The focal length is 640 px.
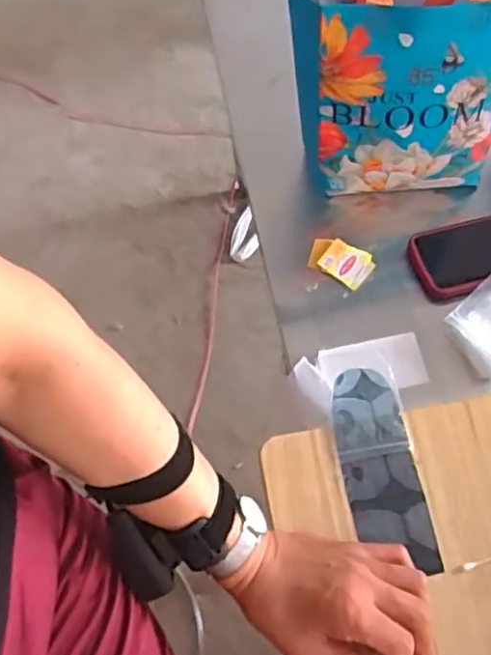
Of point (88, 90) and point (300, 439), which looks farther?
point (88, 90)

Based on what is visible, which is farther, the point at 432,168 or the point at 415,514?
the point at 432,168

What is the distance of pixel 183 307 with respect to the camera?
128.0 centimetres

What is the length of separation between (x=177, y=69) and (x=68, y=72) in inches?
14.18

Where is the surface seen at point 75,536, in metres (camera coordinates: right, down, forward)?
(-0.123, 0.150, 0.479)

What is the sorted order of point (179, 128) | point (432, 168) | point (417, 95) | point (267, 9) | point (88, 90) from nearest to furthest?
point (417, 95)
point (432, 168)
point (267, 9)
point (179, 128)
point (88, 90)

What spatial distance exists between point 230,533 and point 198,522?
2.8 cm

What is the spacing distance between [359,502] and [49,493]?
0.811 ft

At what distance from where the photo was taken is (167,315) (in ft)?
4.229

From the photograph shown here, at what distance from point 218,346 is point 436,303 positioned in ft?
2.036

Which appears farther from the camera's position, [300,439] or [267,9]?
[267,9]

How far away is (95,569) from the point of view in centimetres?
47.2

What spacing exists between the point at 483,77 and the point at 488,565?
456mm

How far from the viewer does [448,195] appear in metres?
0.782

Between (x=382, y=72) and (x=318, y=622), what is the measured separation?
19.21 inches

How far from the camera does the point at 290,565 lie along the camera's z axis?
47.4 cm

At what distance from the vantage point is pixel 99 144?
4.932 ft

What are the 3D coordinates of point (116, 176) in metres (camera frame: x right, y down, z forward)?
(-0.301, -0.358, 1.485)

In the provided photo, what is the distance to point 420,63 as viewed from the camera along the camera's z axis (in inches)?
23.65

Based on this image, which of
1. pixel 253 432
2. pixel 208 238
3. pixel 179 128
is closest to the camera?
pixel 253 432

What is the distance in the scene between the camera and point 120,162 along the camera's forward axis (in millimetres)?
1490

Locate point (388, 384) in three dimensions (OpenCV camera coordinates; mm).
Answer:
(133, 50, 587)

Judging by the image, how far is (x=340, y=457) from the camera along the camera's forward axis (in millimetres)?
554
